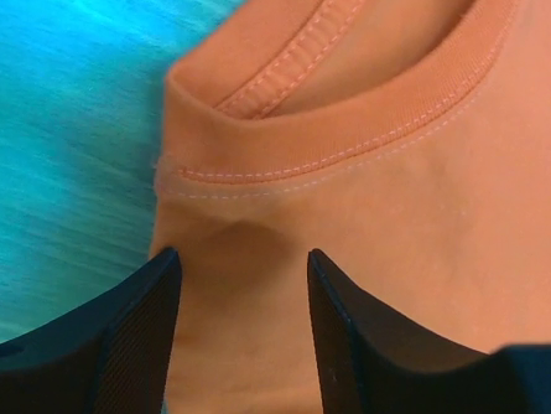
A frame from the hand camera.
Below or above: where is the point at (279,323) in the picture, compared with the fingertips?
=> below
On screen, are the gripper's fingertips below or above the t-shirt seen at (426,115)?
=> below
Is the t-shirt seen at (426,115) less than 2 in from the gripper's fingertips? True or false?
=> false
